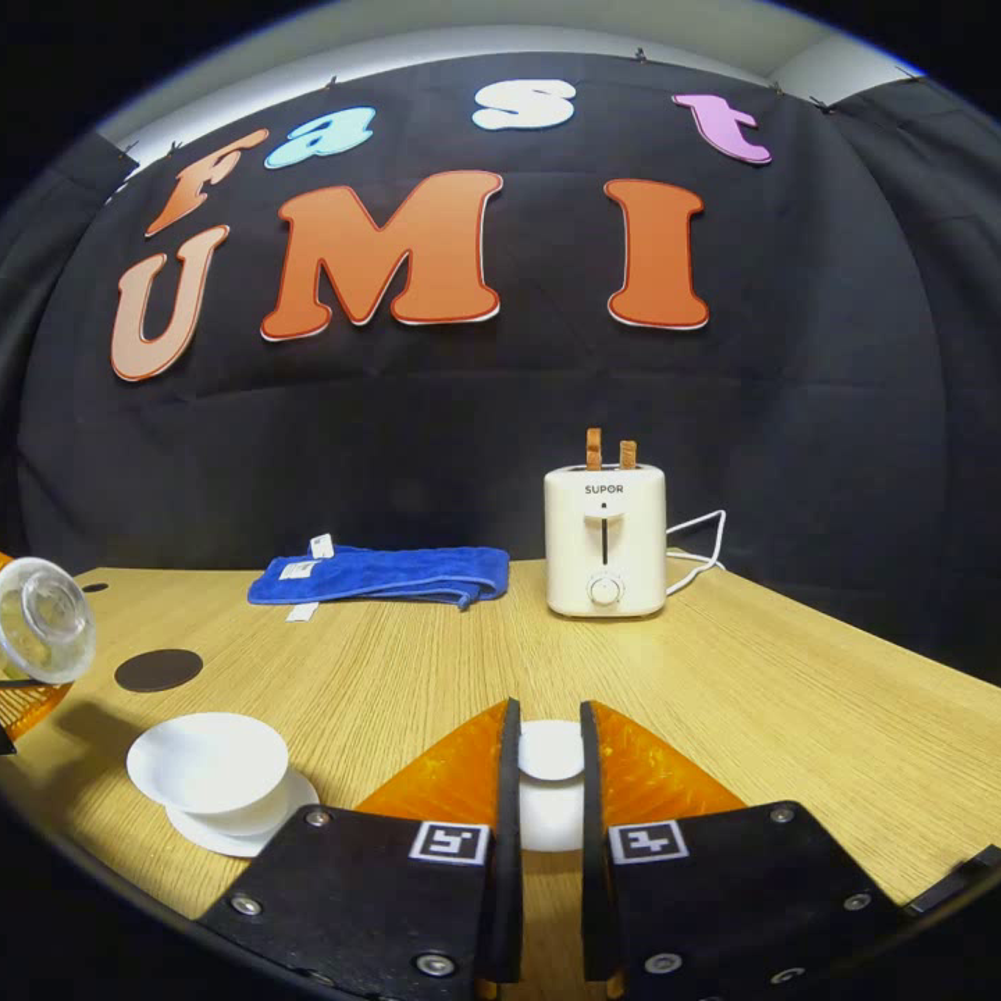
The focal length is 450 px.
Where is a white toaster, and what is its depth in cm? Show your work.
Location: (605, 502)
Edge pixels: (545, 542), (665, 540)
Size in pixels = √((665 − 545)² + (542 − 540)²) = 120 px
Real size ≈ 12.2 cm
Depth = focal length × real size / size in pixels = 450 × 12.2 / 120 = 45.8 cm
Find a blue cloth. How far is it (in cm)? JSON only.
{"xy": [458, 574], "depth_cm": 55.2}
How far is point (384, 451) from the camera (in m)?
0.63
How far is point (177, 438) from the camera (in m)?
0.56
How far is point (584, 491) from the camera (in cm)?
42.5
